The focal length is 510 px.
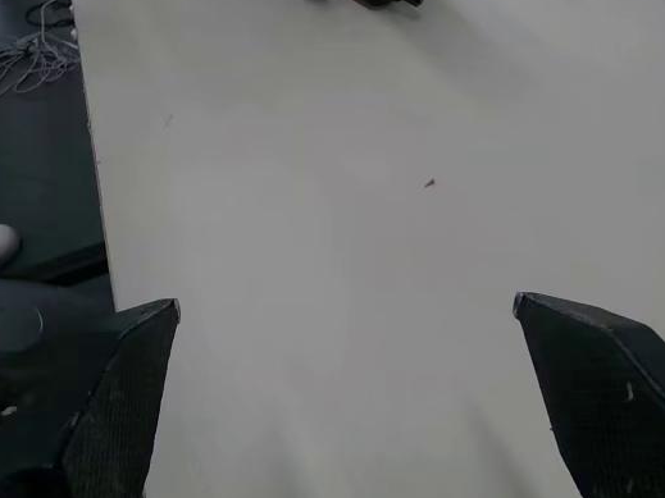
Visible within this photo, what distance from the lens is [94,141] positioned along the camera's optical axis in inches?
11.01

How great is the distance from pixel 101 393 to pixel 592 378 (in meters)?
0.072

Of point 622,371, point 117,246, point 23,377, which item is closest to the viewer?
point 622,371

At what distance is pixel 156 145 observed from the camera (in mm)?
280

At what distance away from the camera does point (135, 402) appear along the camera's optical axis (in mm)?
76

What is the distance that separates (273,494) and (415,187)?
0.161 metres

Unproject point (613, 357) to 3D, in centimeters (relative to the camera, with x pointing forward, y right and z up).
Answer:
(7.4, 4.0, -1.6)

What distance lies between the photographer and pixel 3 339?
0.346 meters

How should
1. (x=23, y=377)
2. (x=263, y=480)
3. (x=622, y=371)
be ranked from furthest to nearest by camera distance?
(x=23, y=377) > (x=263, y=480) > (x=622, y=371)

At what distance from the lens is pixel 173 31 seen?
339 millimetres

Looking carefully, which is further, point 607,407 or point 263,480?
point 263,480

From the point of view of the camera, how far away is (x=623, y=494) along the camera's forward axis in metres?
0.071

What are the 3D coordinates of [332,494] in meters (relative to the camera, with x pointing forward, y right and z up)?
(0.172, 0.000, -0.086)

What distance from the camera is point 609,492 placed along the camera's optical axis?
2.91 inches

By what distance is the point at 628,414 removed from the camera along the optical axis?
7.0cm

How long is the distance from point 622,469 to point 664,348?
0.71 inches

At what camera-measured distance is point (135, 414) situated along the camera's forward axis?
7.5cm

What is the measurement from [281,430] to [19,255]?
125.9 centimetres

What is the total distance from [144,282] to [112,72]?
0.541 feet

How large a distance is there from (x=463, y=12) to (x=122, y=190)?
0.834ft

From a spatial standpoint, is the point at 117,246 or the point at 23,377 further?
the point at 23,377

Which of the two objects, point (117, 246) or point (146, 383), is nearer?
point (146, 383)

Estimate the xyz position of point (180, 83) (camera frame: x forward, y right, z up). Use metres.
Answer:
(0.310, -0.095, 0.103)
